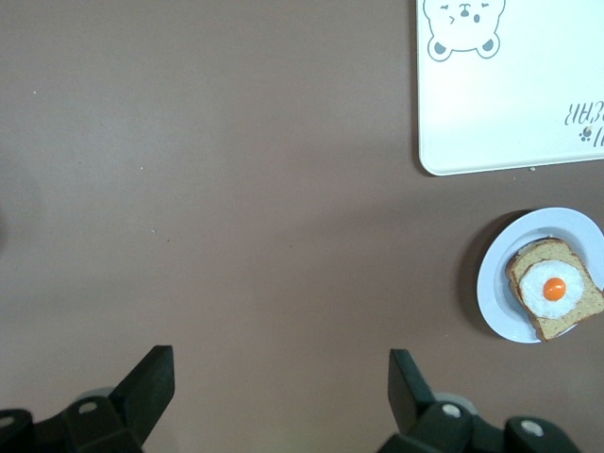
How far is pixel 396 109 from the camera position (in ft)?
1.650

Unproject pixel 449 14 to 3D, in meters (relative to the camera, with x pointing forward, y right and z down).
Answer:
(0.483, 0.193, -0.288)

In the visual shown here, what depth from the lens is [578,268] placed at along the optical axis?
1.811 feet

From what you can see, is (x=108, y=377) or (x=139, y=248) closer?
(x=139, y=248)

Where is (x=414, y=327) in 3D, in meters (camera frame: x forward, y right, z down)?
(0.583, 0.175, 0.156)

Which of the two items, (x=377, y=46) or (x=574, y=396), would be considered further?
(x=574, y=396)

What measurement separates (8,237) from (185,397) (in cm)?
33.2

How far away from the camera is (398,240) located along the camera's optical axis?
21.51 inches

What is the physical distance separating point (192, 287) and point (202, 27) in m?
0.341

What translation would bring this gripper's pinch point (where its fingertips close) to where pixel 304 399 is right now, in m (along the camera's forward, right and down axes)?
(0.420, 0.009, 0.209)

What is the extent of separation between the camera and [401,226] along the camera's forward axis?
21.34 inches

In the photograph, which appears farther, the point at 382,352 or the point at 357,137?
the point at 382,352

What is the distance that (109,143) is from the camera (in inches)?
18.32

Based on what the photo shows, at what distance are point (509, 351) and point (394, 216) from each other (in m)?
0.322

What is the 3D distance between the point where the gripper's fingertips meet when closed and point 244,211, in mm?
361

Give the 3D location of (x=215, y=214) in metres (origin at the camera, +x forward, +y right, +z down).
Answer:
(0.503, -0.123, -0.022)

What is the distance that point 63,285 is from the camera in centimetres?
49.7

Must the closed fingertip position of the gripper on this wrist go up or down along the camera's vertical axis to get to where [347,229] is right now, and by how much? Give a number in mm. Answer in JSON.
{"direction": "up", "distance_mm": 63}

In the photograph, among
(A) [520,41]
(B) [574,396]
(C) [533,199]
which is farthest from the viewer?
(B) [574,396]

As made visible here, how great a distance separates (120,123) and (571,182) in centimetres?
65.9

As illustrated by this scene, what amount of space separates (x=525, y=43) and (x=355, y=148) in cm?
27.8

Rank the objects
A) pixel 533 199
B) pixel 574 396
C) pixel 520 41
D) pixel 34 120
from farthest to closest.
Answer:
1. pixel 574 396
2. pixel 533 199
3. pixel 520 41
4. pixel 34 120

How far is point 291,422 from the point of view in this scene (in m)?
0.591

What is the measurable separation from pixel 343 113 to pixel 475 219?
10.12 inches

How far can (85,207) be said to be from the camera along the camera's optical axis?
0.478m

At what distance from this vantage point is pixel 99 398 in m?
0.111

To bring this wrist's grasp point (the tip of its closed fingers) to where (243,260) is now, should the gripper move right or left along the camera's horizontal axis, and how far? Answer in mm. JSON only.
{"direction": "left", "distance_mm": 77}
